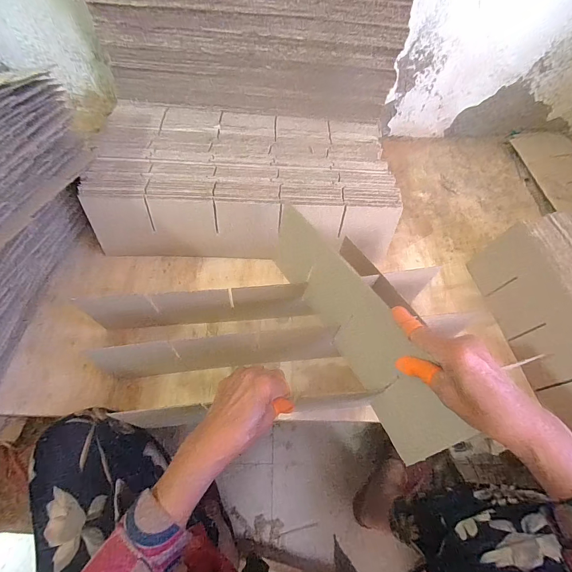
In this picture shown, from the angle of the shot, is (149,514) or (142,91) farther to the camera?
(142,91)

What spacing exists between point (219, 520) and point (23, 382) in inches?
17.06

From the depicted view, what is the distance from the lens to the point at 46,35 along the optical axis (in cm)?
68.9

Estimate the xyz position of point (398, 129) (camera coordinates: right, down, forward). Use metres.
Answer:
(0.304, -0.422, 0.869)

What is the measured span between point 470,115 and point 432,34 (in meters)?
0.245

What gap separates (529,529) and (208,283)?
0.564 metres

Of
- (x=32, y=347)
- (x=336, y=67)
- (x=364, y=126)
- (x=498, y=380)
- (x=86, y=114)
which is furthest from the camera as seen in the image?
(x=86, y=114)

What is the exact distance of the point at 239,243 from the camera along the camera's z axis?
0.606 metres

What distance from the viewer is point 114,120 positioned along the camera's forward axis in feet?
2.114

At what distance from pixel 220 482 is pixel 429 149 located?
3.219ft

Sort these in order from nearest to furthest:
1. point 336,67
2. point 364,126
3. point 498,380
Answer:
point 498,380 → point 336,67 → point 364,126

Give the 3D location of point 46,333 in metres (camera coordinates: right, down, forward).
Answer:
(-0.402, 0.080, 0.541)

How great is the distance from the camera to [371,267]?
0.502 meters

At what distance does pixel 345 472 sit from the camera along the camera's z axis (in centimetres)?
76.0

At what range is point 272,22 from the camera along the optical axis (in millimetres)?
554

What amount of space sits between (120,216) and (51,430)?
0.341m

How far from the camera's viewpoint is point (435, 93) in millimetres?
783

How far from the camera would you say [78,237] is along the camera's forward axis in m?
0.612

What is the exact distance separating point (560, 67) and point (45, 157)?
3.489 feet

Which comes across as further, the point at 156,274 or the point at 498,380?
the point at 156,274

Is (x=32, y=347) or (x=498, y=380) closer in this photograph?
(x=498, y=380)

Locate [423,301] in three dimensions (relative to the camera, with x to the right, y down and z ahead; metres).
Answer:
(0.262, 0.029, 0.614)

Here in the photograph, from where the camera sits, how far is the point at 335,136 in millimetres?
675
